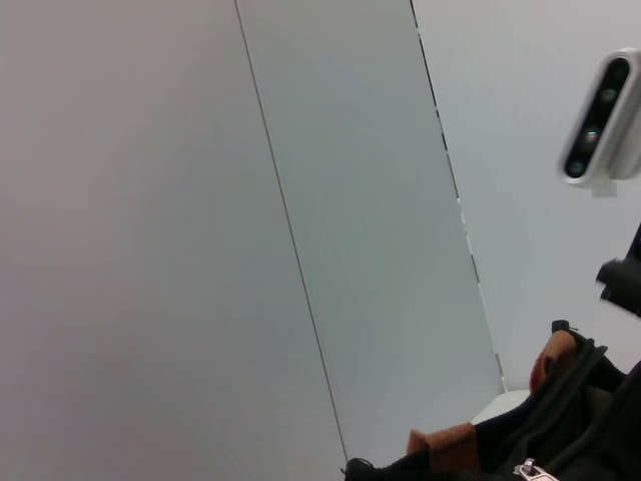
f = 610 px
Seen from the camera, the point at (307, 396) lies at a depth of 619 mm.
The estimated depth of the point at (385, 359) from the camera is 738 mm.
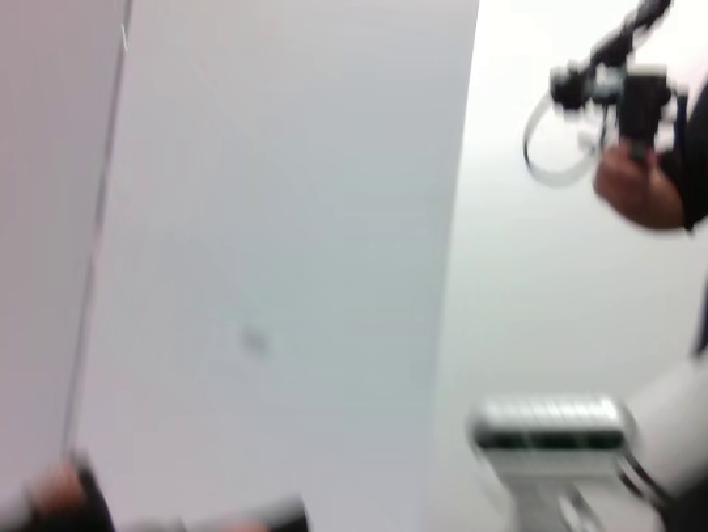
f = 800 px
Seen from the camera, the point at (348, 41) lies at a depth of 900 mm.
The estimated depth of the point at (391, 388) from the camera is 885 mm.
